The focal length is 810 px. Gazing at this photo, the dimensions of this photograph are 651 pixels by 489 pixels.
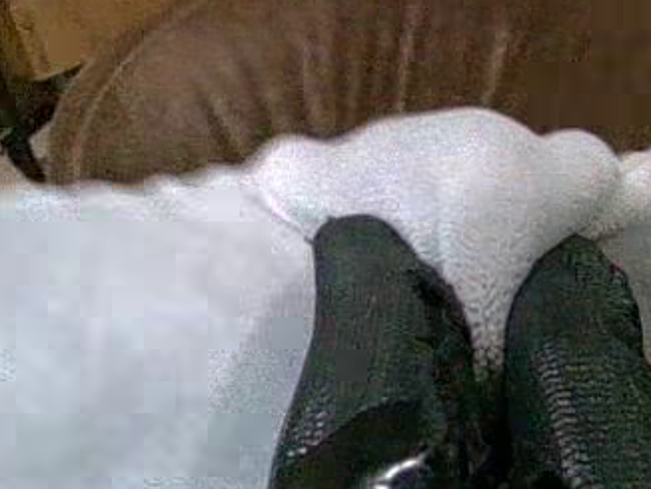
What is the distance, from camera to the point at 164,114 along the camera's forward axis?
83.1 centimetres

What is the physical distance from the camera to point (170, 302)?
0.10 metres

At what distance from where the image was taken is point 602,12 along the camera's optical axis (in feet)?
2.15

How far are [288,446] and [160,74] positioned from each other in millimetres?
806

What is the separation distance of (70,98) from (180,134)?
12.4cm

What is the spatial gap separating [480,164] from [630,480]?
0.04 meters

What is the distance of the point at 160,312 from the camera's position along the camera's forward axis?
0.10 meters

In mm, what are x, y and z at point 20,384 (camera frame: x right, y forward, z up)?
(-34, 97, -16)

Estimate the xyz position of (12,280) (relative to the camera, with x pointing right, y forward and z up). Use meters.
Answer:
(-0.037, 0.101, -0.004)

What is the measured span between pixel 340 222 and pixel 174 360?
0.095ft

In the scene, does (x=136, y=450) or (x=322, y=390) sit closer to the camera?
(x=322, y=390)

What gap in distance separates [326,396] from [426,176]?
0.03 metres

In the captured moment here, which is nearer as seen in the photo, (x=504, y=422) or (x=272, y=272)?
(x=504, y=422)

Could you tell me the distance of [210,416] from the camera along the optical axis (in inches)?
3.85

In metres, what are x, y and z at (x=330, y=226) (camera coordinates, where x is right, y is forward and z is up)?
(0.001, 0.086, 0.002)

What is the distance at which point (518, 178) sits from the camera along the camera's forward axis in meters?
0.09

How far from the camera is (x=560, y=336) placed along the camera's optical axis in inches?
2.65

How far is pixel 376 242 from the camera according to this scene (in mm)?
80

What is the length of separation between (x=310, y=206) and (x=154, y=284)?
0.071 feet

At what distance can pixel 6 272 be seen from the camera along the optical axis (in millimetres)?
102

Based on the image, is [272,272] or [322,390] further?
[272,272]
